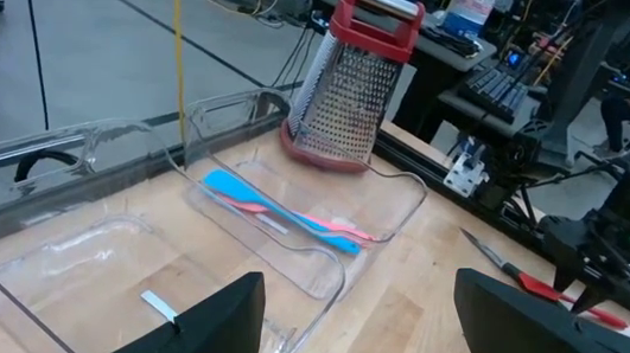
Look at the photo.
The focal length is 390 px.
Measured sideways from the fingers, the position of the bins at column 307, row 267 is 2.7 cm to the left.
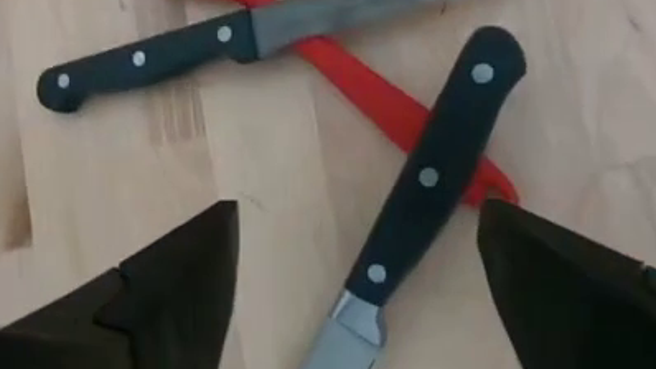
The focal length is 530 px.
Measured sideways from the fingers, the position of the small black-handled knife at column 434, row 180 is 3.0 cm to the right.
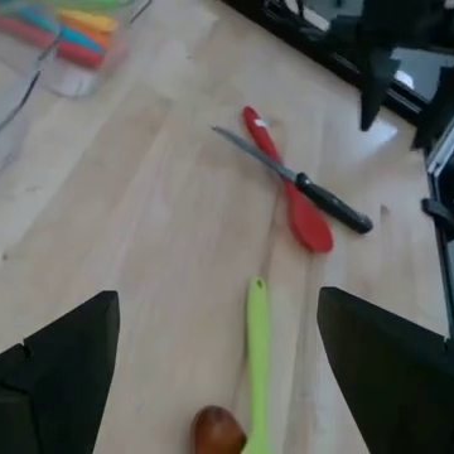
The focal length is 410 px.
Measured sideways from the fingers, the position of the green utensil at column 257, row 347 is 5.0 cm to the right.
